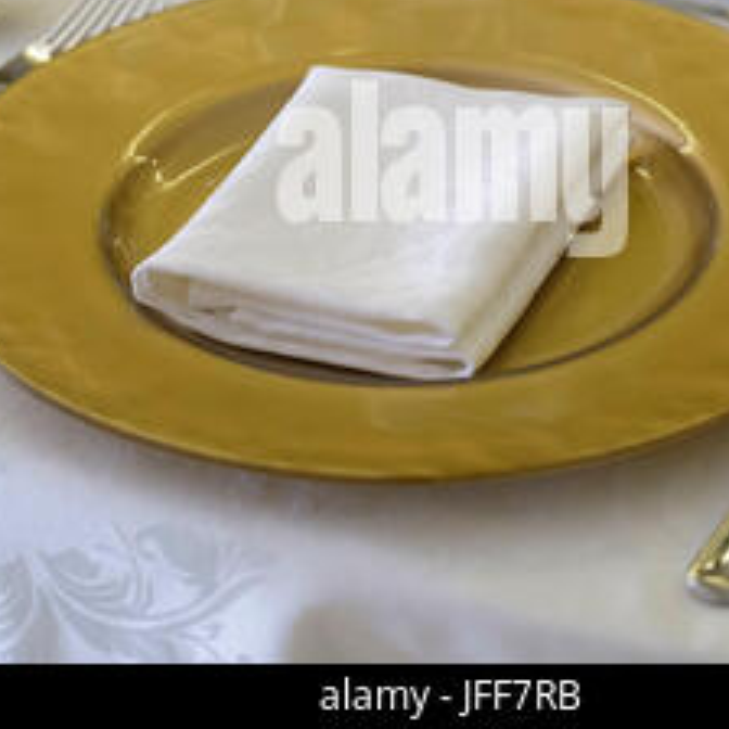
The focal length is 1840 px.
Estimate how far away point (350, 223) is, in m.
0.765
